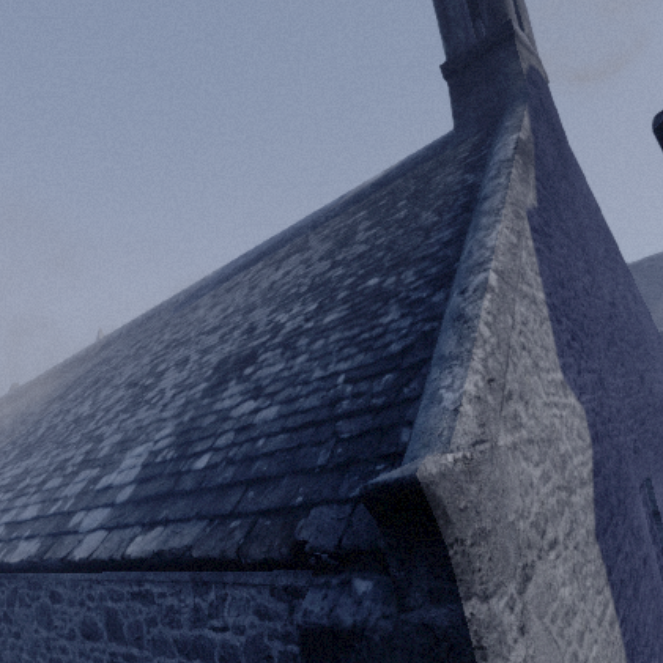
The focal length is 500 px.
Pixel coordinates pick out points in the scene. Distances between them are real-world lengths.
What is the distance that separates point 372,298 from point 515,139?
292 cm

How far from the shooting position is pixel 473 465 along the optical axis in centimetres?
261

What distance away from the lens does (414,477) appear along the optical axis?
2.25 meters

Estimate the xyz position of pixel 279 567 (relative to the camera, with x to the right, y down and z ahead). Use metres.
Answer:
(-0.35, 1.63, 3.35)

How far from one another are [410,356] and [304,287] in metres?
3.86

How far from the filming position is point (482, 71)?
8.90 metres

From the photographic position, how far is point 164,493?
5.21 meters

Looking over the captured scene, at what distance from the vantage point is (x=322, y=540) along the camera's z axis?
312 cm

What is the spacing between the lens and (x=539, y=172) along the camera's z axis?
6665 millimetres

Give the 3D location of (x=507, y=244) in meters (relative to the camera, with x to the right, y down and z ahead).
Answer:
(1.62, -0.77, 4.58)

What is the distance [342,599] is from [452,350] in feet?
5.79

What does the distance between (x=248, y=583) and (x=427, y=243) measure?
13.9 feet

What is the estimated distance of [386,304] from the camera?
5.48 m

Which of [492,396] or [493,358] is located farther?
[493,358]

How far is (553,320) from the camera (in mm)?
5090

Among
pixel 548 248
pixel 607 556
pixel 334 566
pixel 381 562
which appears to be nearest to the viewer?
pixel 381 562

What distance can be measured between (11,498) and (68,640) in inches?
160

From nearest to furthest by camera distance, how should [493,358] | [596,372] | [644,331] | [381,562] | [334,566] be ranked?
[381,562]
[334,566]
[493,358]
[596,372]
[644,331]

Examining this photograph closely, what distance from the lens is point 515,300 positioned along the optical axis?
13.5 ft

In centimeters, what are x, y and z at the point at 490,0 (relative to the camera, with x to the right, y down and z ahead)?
(274, -557, 901)

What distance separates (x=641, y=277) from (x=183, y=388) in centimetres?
3891

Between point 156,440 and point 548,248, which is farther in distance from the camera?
point 156,440

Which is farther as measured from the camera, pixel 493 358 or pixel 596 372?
pixel 596 372
